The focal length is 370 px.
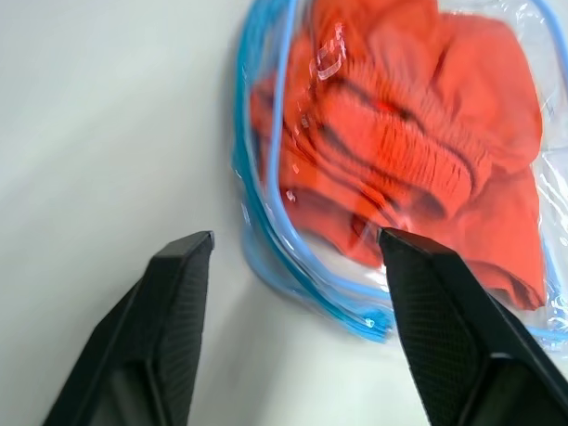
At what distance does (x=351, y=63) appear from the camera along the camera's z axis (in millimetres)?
160

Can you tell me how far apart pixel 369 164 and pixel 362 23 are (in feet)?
0.24

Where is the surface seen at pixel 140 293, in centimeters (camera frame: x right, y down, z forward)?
(-2.7, 1.5, 6.7)

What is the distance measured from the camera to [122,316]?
0.214ft

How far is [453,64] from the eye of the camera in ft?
0.61

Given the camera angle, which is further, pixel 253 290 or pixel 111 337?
pixel 253 290

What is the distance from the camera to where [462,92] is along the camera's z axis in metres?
0.18

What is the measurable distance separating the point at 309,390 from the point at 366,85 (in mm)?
129

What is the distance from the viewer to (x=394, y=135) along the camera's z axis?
0.512 feet

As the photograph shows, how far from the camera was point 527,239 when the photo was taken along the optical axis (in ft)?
0.58

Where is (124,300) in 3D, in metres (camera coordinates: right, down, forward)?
(-0.030, 0.016, 0.068)

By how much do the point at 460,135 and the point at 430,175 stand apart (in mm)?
33

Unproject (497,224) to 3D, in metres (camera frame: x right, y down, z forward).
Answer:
(0.102, 0.005, 0.173)

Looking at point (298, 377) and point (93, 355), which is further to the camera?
point (298, 377)

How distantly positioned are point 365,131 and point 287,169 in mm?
38

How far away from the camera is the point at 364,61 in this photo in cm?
16.3

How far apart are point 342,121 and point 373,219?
0.139 ft

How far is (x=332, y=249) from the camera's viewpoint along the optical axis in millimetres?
152

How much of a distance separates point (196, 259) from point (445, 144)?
0.431 feet

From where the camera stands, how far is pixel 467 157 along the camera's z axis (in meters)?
0.17
